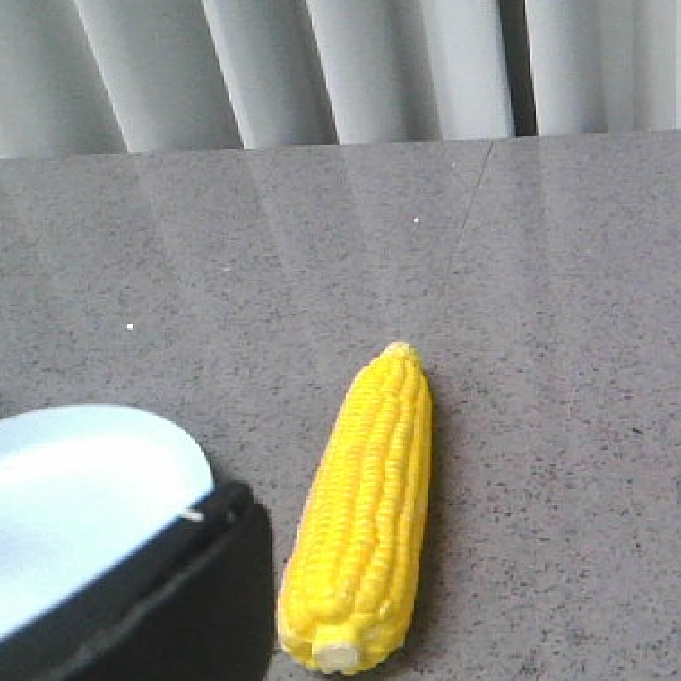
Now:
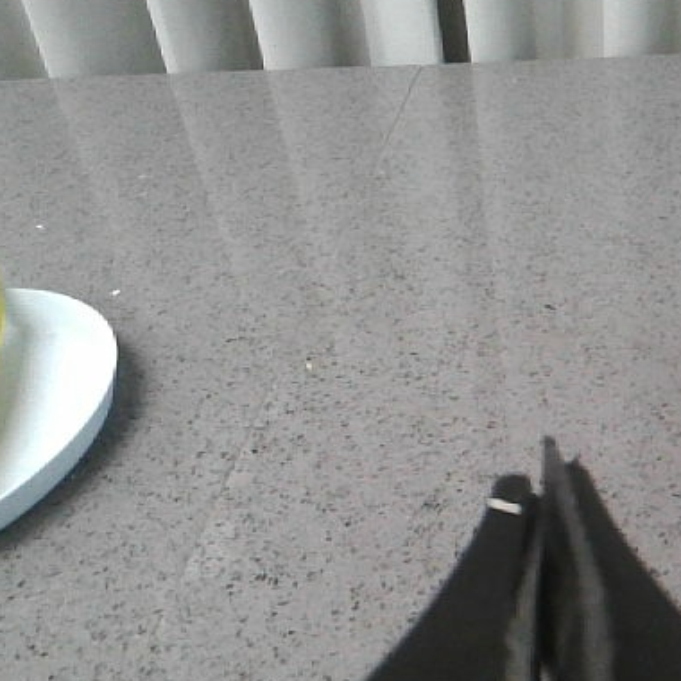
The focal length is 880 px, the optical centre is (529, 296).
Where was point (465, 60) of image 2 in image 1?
[535, 132]
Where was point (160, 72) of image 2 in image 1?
[238, 147]
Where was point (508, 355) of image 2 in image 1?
[597, 489]
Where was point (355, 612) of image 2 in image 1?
out of view
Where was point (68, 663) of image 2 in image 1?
out of view
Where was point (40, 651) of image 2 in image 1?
out of view
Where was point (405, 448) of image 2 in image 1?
[499, 599]
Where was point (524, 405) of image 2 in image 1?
[617, 551]
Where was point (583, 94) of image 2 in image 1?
[657, 173]
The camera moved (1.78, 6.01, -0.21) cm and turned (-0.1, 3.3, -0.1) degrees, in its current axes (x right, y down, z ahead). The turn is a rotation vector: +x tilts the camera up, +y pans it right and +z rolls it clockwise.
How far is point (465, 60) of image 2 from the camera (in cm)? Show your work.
Match in image 1: (535, 132)
Lens distortion: small
With the camera's turn undone = (535, 132) rotated by (0.1, -3.3, 0.1) degrees = (485, 130)
Parallax in y = 130 − 60 = 70 px
Pixels from centre = 130 − 296 = -166 px
Depth = (focal length × move down − pixels from centre × move ahead) ÷ parallax = (880 × 6.01 − (-166) × (-0.21)) ÷ 70 = (5288.8 − 34.86) ÷ 70 = 5253.94 ÷ 70 = 75.1 cm
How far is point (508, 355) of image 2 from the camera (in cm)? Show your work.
Match in image 1: (597, 489)
Lens distortion: small
With the camera's turn undone = (597, 489) rotated by (0.1, -3.3, 0.1) degrees = (546, 487)
Parallax in y = 487 − 355 = 132 px
Pixels from centre = 487 − 296 = 191 px
Depth = (focal length × move down − pixels from centre × move ahead) ÷ parallax = (880 × 6.01 − 191 × (-0.21)) ÷ 132 = (5288.8 − (-40.11)) ÷ 132 = 5328.91 ÷ 132 = 40.4 cm
